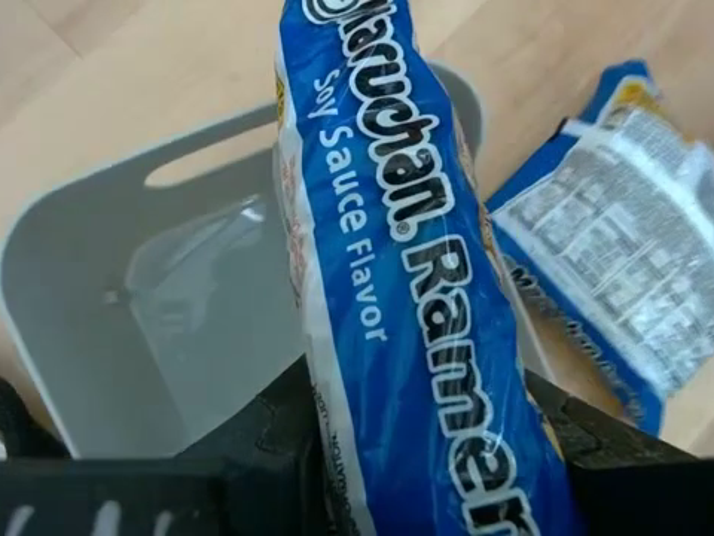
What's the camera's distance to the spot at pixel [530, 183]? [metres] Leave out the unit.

0.20

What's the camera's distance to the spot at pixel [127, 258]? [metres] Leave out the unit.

0.19

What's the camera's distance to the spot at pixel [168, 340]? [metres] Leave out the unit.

0.20

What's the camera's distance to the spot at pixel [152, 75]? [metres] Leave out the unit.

0.19

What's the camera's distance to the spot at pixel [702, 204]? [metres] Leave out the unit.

0.20

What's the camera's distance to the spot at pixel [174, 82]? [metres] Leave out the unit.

0.19

